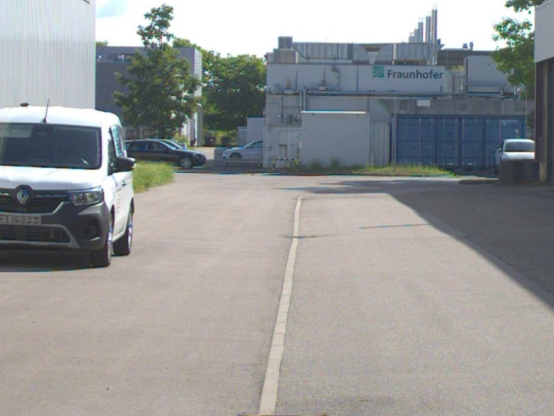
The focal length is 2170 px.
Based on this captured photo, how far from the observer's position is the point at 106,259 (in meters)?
26.0

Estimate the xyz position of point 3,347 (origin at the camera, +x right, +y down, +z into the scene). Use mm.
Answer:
(-1958, 990, 15639)

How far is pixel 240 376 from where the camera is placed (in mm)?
14426

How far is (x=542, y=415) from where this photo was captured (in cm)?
1205

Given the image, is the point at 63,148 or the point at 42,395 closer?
the point at 42,395

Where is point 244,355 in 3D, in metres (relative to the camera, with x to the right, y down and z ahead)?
(-0.24, 1.06, 15.74)

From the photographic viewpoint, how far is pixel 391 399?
1327 centimetres

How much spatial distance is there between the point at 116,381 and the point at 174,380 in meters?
0.40

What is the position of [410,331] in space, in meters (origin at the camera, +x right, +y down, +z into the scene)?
(1.07, 0.98, 17.45)

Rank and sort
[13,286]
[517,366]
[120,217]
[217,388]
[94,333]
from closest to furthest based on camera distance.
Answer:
1. [217,388]
2. [517,366]
3. [94,333]
4. [13,286]
5. [120,217]

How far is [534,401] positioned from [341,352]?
3428 millimetres

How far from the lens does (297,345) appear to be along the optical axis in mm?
16673

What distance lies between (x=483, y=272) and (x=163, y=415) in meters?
12.3

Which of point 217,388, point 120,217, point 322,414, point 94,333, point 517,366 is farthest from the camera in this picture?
point 120,217

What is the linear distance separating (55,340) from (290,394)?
3177 millimetres

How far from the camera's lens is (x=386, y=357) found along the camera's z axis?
1561 cm

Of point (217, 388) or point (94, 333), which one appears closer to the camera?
point (217, 388)

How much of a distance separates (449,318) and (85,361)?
4563 millimetres

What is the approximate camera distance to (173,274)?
23.9 metres

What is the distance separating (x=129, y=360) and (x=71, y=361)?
447 millimetres

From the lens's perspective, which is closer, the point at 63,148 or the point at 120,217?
the point at 120,217

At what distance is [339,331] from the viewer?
58.1 feet

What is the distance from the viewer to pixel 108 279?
890 inches
